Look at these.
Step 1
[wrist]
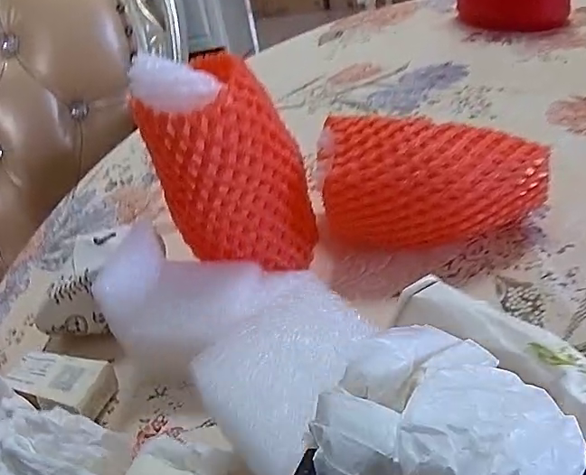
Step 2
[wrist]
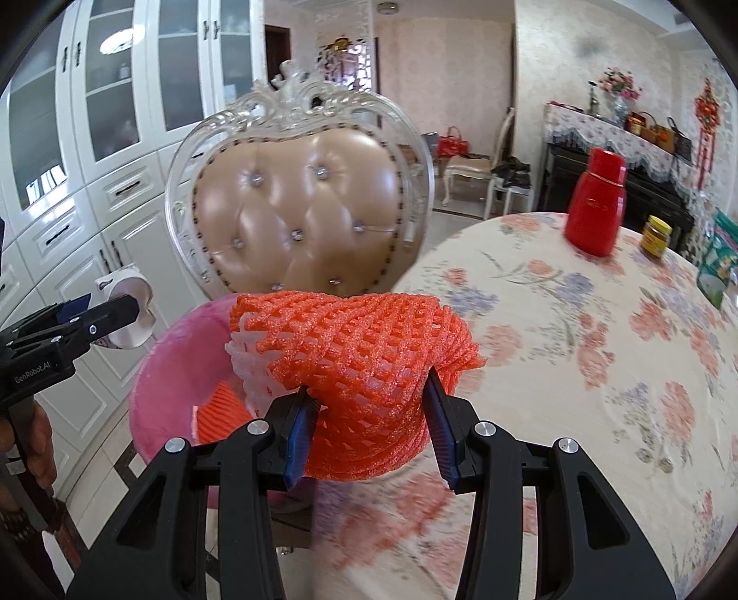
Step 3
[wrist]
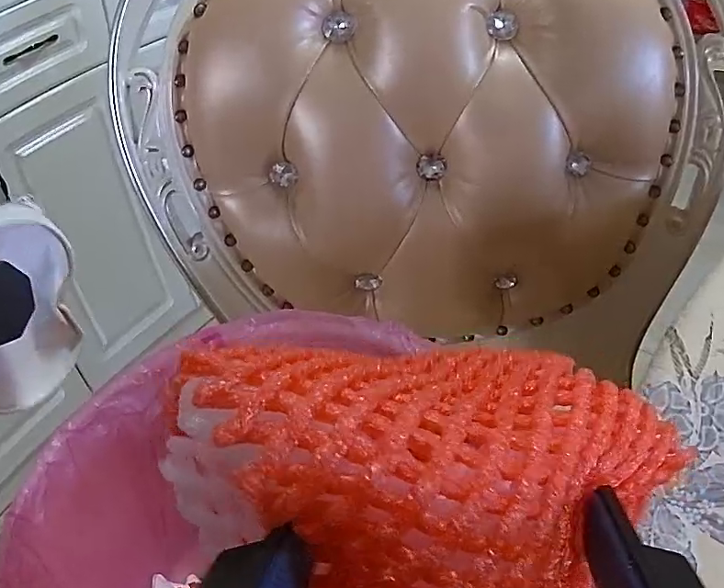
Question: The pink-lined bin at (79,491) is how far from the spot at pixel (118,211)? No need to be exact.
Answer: Best guess: 116 centimeters.

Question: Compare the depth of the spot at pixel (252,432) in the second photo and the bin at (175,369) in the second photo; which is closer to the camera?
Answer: That's the spot at pixel (252,432) in the second photo.

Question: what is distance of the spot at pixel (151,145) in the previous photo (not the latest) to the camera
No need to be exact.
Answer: It's about 83 centimeters away.

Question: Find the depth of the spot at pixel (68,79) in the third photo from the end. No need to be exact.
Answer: Somewhere near 63 centimeters.

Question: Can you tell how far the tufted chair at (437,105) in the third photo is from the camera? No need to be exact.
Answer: 42 centimeters or so.

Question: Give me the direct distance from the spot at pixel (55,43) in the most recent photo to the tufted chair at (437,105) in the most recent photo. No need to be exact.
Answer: They're about 101 centimeters apart.

